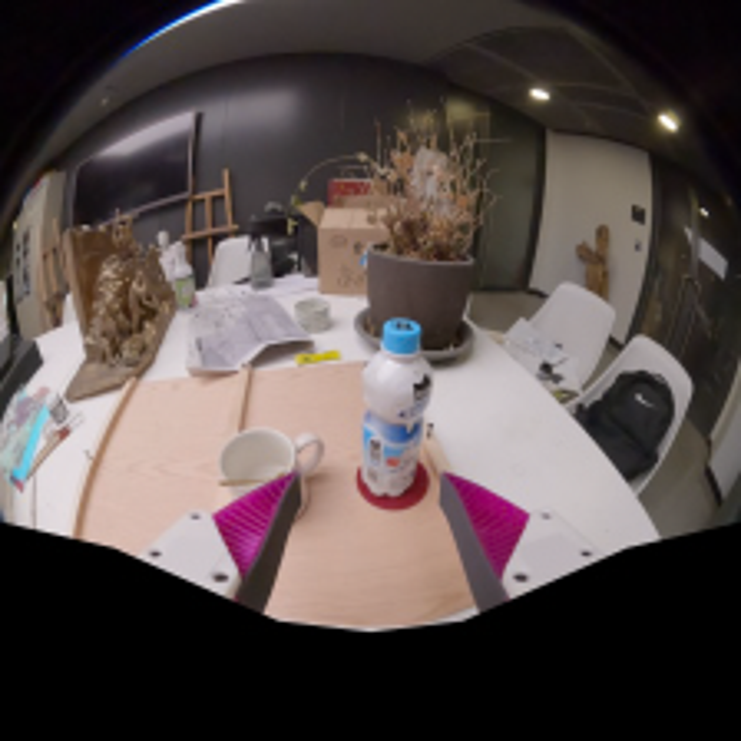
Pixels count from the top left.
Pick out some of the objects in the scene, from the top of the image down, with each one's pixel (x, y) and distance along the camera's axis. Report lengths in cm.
- wooden easel: [210, 233], 190.7 cm
- cardboard box: [345, 236], 78.5 cm
- white chair: [229, 262], 157.4 cm
- plastic bottle: [262, 276], 89.5 cm
- plastic bottle: [183, 282], 69.3 cm
- gray plant pot: [435, 296], 51.3 cm
- white chair: [577, 319], 108.8 cm
- plastic bottle: [398, 382], 24.2 cm
- white mug: [262, 454], 31.5 cm
- red round coaster: [421, 481], 34.2 cm
- wooden board: [348, 560], 25.2 cm

